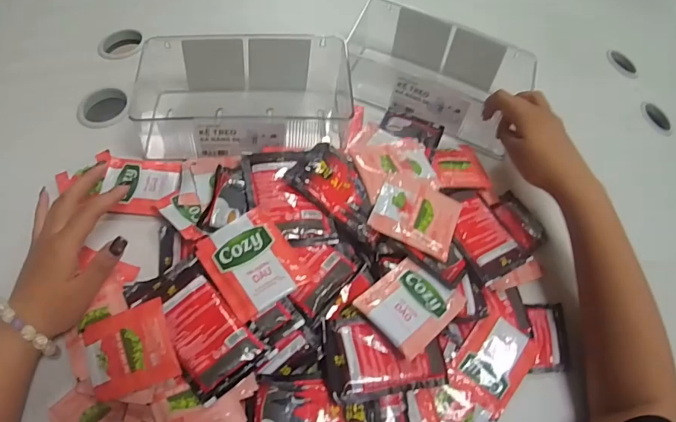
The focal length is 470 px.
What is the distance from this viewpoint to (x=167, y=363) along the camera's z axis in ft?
1.029

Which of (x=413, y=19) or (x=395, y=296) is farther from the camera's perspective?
(x=413, y=19)

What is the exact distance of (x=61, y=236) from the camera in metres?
0.302

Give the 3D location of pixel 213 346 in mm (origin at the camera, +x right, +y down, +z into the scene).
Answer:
(-89, 99, 322)

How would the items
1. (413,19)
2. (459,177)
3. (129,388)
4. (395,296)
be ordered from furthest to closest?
(413,19) > (459,177) > (395,296) > (129,388)

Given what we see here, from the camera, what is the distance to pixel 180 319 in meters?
0.330

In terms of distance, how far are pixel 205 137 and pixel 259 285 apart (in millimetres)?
157

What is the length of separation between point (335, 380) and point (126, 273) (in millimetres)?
200

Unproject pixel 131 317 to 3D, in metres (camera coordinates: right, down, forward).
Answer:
(-0.158, 0.083, 0.330)

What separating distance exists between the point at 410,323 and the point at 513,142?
0.197 m

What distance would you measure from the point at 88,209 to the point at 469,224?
33.1 cm

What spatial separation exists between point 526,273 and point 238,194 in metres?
0.278

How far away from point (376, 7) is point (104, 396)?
49.6 centimetres

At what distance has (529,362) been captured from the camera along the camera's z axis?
1.209ft

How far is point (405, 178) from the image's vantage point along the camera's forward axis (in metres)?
0.429

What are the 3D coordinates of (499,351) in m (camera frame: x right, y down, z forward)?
(0.141, 0.115, 0.367)

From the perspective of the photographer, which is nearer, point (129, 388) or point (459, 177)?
point (129, 388)

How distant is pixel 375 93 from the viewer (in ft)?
1.711

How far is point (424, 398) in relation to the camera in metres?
0.341

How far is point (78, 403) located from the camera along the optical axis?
0.303m

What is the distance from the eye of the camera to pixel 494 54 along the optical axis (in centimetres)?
51.5

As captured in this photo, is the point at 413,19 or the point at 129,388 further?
the point at 413,19

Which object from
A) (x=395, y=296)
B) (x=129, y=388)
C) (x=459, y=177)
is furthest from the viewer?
(x=459, y=177)
